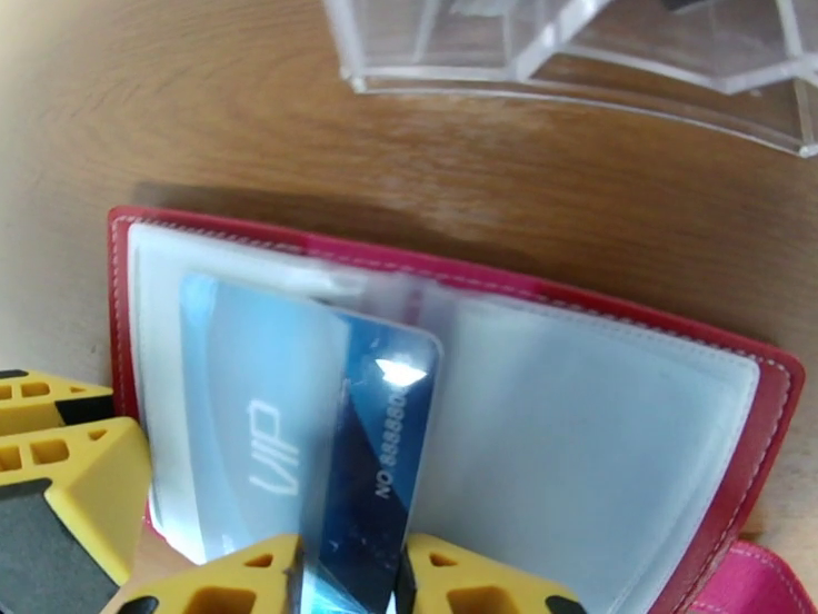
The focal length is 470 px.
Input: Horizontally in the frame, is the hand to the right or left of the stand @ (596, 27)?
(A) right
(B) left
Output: B
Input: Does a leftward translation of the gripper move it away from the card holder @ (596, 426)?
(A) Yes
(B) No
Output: A
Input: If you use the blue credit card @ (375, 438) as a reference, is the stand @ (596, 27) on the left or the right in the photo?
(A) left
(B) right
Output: B
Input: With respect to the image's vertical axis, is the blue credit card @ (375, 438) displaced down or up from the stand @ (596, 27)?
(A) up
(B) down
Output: B
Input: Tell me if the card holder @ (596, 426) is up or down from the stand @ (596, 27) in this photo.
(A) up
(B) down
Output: B
